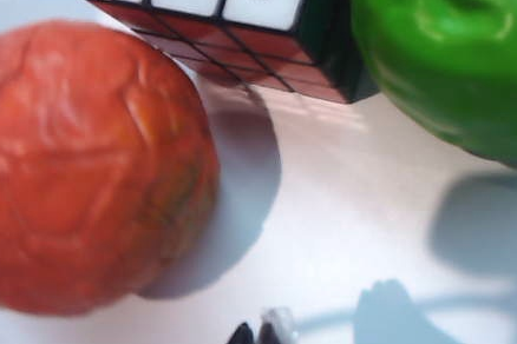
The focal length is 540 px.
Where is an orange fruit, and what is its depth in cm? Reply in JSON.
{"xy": [72, 161], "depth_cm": 11.3}
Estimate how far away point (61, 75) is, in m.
0.118
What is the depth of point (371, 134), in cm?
16.3
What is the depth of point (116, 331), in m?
0.173
